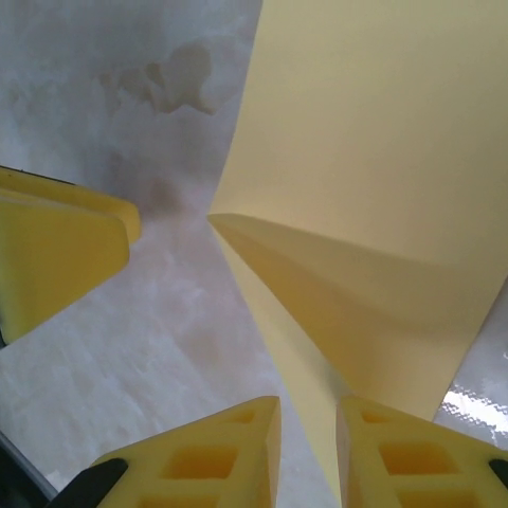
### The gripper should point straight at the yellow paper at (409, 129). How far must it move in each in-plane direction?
Right 2.9cm, up 5.4cm

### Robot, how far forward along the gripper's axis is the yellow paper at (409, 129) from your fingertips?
~5.6cm

